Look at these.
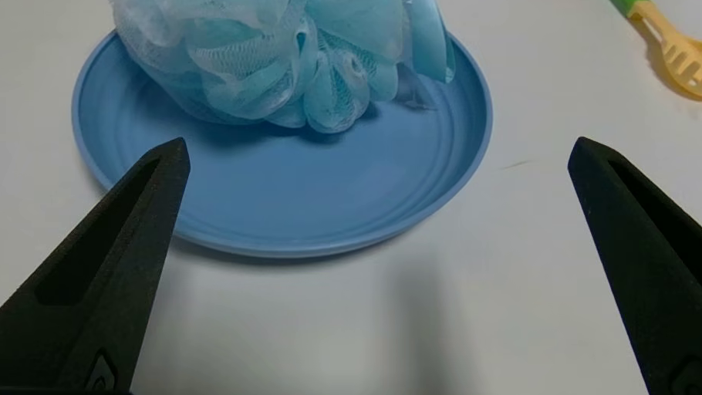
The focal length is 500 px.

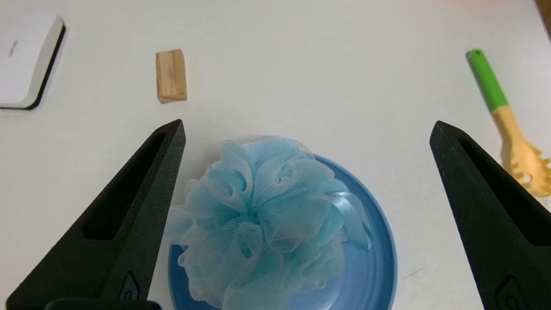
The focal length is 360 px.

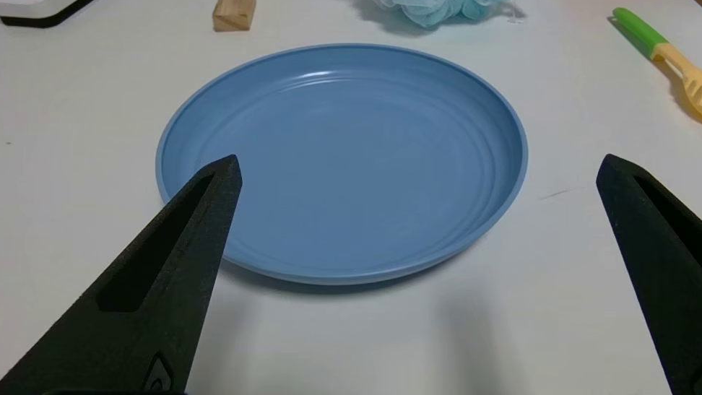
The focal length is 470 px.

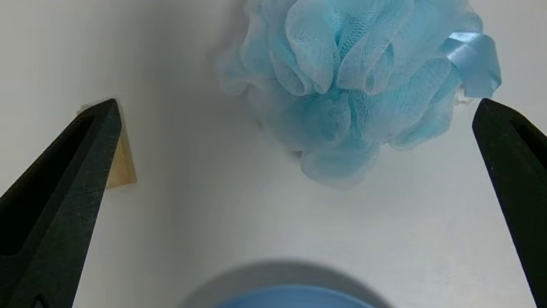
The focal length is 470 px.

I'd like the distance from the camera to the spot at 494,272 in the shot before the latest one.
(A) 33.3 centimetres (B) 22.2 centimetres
B
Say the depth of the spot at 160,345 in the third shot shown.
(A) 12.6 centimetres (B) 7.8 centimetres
B
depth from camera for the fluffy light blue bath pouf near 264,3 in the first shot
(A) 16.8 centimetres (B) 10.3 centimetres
A
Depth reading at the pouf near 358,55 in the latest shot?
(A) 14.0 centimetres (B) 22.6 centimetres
B
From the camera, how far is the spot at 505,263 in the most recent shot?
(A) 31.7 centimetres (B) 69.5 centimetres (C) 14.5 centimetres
A
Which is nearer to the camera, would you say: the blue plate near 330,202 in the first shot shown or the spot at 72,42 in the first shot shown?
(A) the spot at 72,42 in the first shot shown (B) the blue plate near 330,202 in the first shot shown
B
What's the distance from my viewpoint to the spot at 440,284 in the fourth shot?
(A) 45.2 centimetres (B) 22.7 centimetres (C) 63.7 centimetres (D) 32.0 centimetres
D
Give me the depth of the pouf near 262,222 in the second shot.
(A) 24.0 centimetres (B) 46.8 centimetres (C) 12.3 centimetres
A
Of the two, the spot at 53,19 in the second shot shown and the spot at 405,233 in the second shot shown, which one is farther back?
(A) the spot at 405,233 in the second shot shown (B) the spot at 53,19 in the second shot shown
B
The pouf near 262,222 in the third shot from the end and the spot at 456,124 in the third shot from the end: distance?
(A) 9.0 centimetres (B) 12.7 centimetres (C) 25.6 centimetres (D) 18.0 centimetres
C
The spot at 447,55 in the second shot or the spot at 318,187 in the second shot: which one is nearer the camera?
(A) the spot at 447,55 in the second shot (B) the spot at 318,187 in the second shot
B
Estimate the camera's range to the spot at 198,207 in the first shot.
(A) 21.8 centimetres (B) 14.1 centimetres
A
